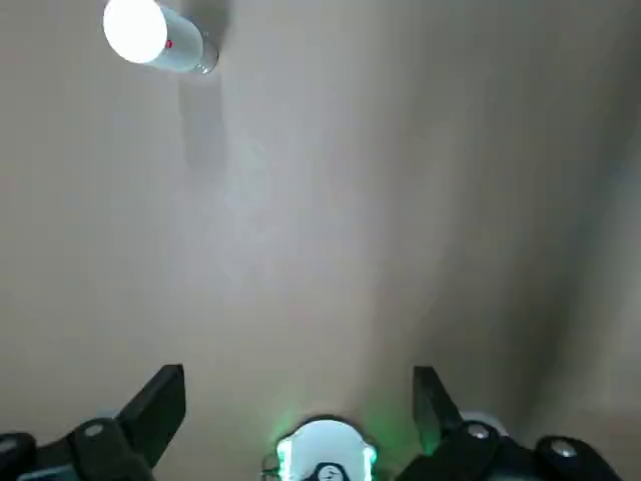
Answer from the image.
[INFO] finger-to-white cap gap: 36.7cm.
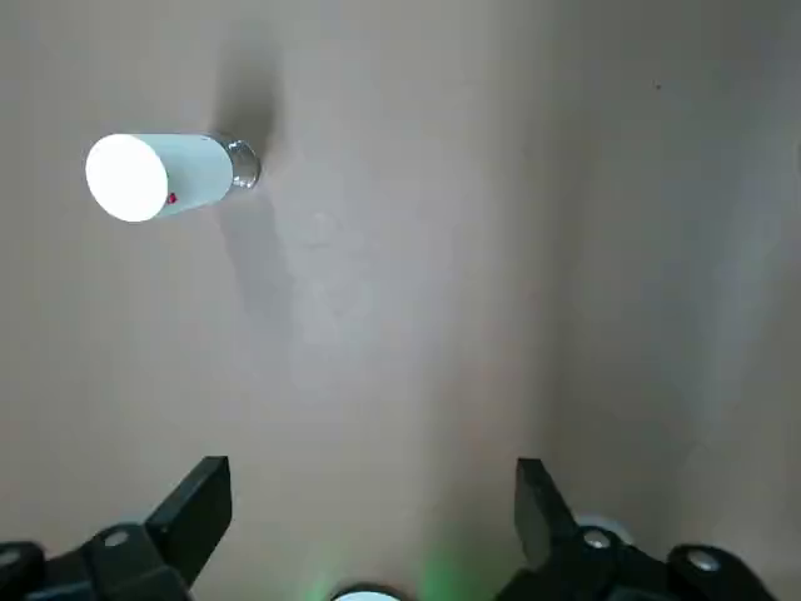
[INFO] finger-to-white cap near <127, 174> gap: 29.1cm.
